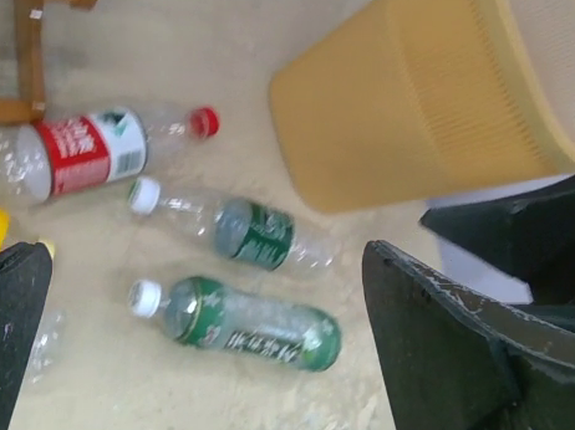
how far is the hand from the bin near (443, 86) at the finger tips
That's about 377 mm.

